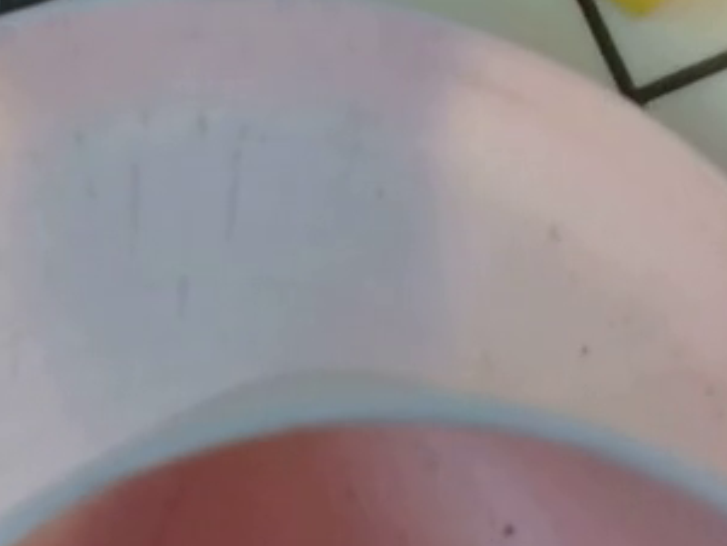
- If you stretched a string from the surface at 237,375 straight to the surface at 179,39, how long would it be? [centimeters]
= 4.8
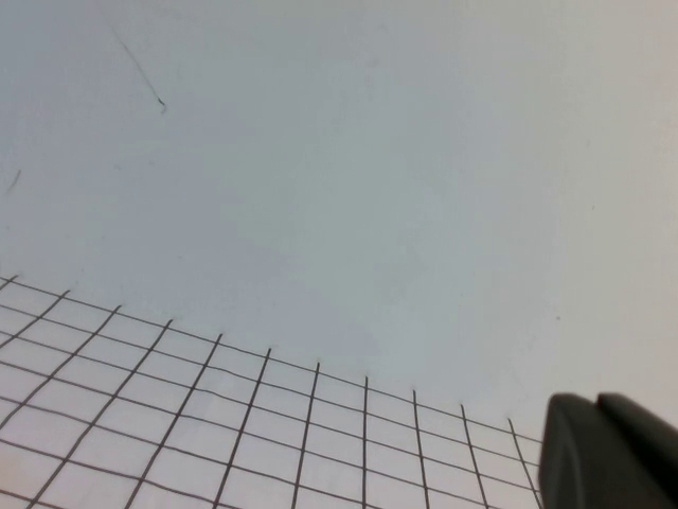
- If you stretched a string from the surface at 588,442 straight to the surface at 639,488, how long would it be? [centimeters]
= 1.2
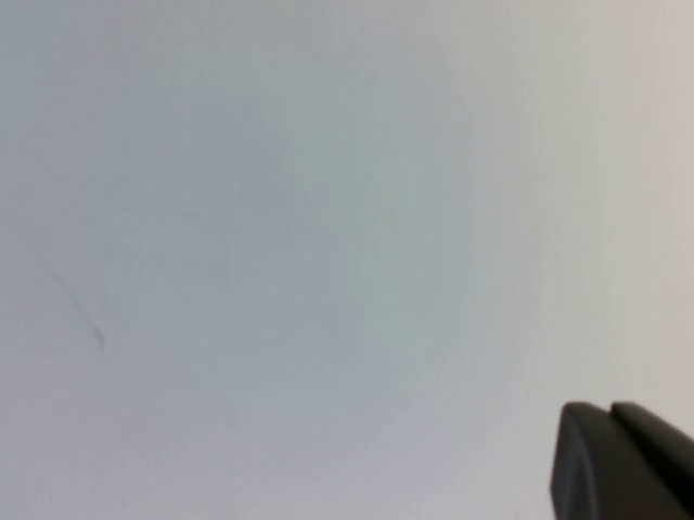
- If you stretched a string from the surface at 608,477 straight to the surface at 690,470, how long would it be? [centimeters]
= 1.1
